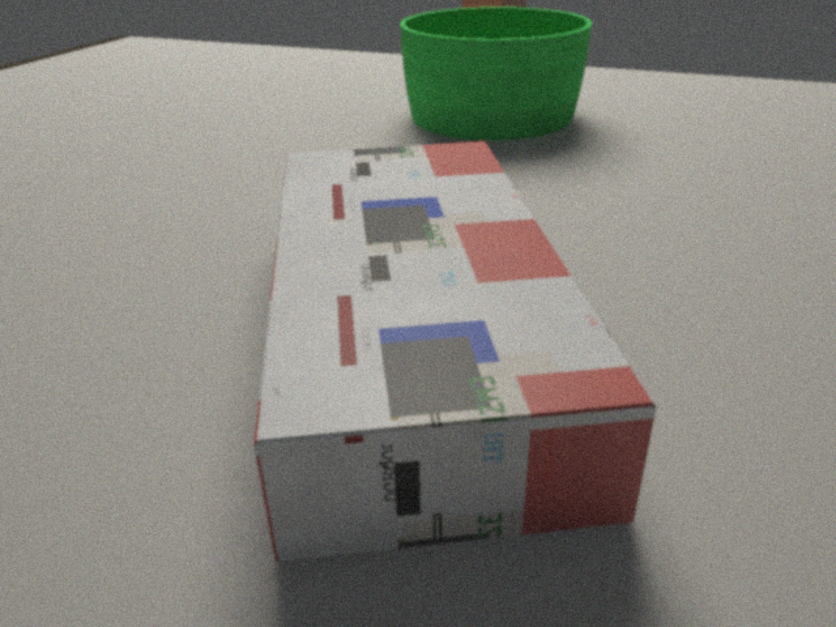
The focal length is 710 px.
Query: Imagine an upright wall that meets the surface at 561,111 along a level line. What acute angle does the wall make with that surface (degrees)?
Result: 10 degrees
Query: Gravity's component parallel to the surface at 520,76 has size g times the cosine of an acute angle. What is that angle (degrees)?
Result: 3 degrees
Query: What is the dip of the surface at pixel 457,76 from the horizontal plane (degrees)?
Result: 87 degrees
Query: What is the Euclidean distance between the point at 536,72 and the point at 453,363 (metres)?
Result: 0.320 m
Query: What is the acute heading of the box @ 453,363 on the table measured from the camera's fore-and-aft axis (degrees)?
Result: 6 degrees
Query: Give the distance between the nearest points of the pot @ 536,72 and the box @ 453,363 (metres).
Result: 0.125 m
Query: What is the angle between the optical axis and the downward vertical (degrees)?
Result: 59 degrees
